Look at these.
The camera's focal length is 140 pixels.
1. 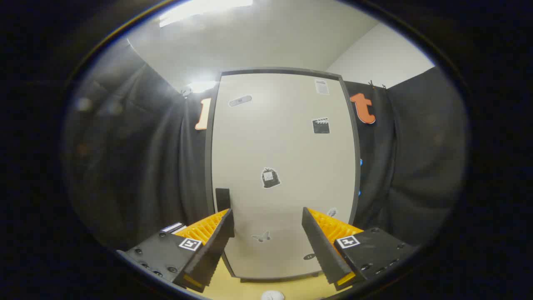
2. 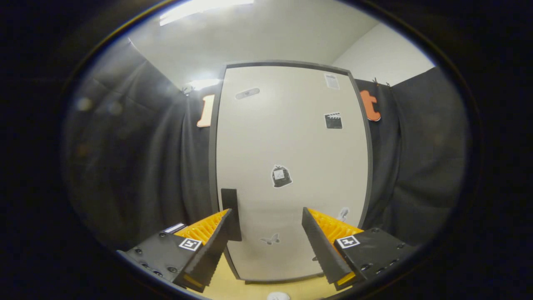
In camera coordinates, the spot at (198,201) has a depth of thirty-one inches.
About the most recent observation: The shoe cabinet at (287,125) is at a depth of eleven inches.
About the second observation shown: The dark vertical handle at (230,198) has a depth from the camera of nine inches.
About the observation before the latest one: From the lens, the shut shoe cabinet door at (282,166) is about eleven inches away.
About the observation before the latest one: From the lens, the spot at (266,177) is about eleven inches away.
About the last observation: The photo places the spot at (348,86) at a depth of eleven inches.
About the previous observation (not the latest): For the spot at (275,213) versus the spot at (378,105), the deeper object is the spot at (378,105).
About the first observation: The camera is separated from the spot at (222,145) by eleven inches.
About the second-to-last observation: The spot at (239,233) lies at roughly eleven inches from the camera.
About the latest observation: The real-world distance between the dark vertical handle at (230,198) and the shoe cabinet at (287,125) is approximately eight inches.
